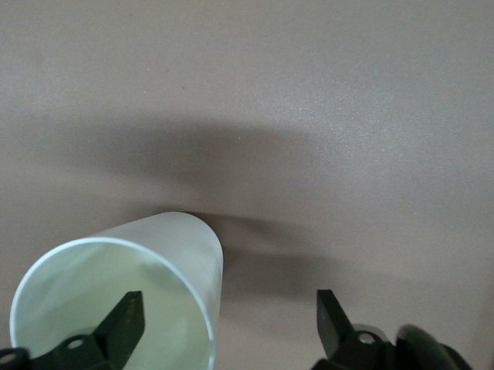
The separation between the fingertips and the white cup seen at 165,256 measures 74 millimetres.
